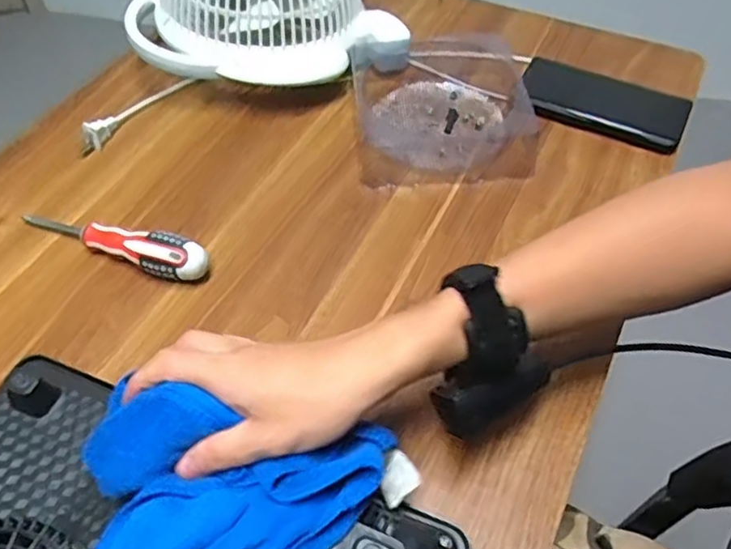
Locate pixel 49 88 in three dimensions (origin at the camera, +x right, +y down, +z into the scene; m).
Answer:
(-1.095, -0.644, 2.220)

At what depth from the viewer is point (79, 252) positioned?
0.560 meters

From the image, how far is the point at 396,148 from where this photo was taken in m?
0.626

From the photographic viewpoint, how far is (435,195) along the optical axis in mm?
597

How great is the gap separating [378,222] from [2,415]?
0.328 meters

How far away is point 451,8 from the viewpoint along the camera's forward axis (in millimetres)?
857

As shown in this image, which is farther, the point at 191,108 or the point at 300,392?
the point at 191,108

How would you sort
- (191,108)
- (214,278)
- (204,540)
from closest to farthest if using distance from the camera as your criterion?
(204,540) < (214,278) < (191,108)

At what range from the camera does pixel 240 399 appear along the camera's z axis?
1.152 feet

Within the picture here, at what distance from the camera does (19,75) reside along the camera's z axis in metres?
2.236

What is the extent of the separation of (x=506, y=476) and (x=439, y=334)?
0.481 ft

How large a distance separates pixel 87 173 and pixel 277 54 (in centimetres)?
22.1

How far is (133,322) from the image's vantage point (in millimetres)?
517

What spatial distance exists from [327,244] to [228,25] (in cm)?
25.5

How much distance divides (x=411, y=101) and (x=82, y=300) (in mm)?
386

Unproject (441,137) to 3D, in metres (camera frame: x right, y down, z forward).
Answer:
(0.077, -0.139, 0.651)

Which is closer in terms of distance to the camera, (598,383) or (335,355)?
(335,355)

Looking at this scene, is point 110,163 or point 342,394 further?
point 110,163

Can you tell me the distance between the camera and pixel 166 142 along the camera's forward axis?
2.169 feet

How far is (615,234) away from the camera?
353 mm

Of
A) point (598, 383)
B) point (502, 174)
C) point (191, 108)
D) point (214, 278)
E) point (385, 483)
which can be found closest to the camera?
point (385, 483)

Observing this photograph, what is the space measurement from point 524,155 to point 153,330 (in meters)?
0.374

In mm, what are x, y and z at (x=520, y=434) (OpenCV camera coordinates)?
(108, 112, 448)
